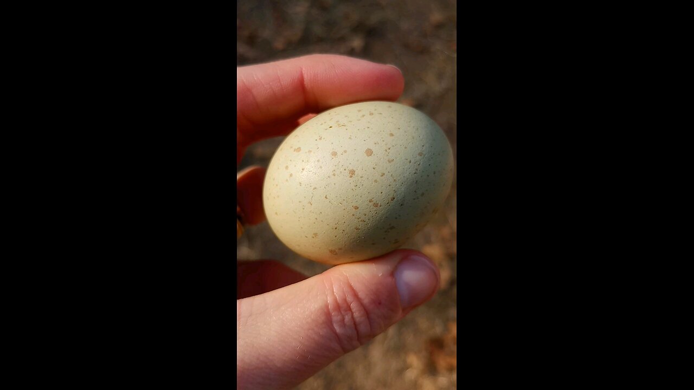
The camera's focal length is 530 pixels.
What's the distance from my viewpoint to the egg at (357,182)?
approximately 14.0 cm
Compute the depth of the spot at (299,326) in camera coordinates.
approximately 14.8 cm
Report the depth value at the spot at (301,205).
approximately 14.6 cm
